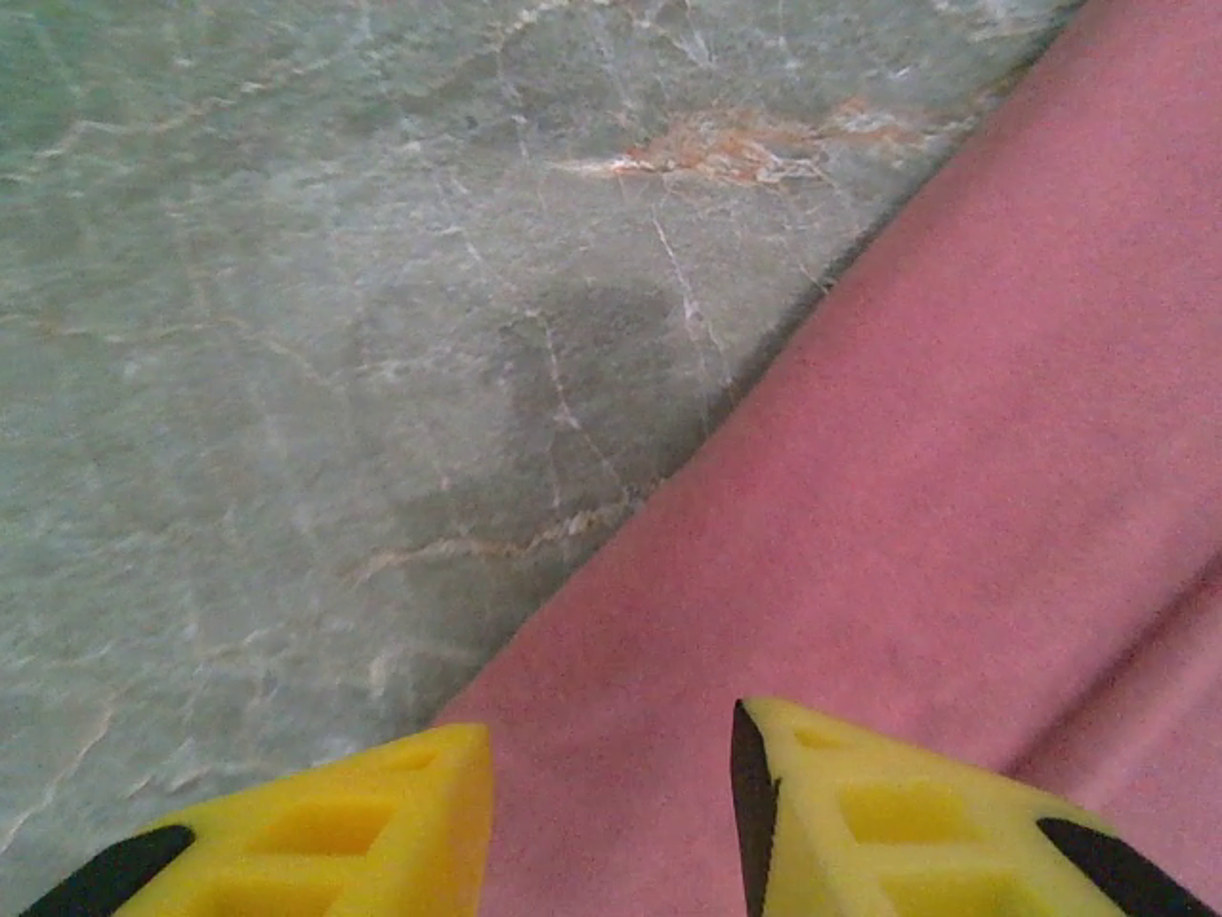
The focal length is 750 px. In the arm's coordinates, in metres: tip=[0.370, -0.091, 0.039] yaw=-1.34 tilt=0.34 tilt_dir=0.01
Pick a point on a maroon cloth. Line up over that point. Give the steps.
Maroon cloth: pixel (957, 505)
Going straight down, the gripper lands at: (603, 687)
Gap right in the picture ≈ 0.058 m
Gap up in the picture ≈ 0.023 m
Picture right, in the arm's axes = (cos(yaw), sin(yaw)) = (cos(-1.34), sin(-1.34)) = (0.229, -0.973)
Picture up, in the arm's axes = (-sin(yaw), cos(yaw)) = (0.973, 0.229)
Move = gap right × picture right + gap up × picture up = 0.058 × (0.229, -0.973) + 0.023 × (0.973, 0.229) = (0.036, -0.051) m
Target = tip + move = (0.370, -0.091) + (0.036, -0.051) = (0.406, -0.142) m
Distance to move = √(0.036² + (-0.051)²) = 0.062 m
Lined up to begin with (within 0.02 m)? 0.062 ≥ 0.02, so no
